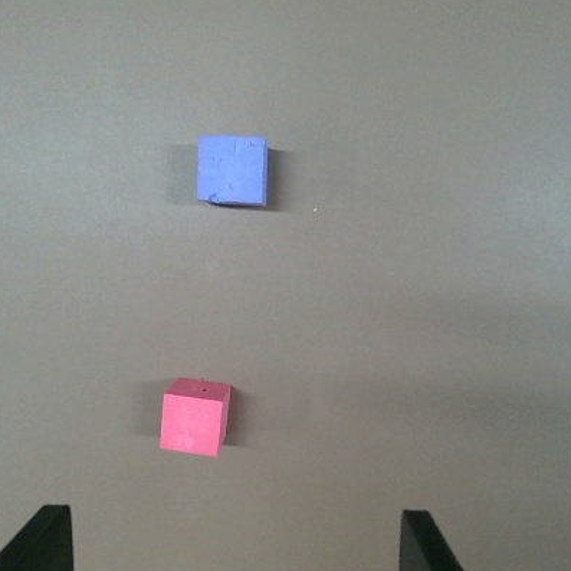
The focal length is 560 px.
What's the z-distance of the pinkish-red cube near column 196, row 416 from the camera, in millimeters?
554 mm
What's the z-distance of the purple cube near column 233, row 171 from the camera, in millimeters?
510 mm
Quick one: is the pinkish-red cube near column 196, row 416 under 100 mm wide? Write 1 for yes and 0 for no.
1
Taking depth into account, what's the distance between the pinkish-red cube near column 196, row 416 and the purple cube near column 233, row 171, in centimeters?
23.8 cm
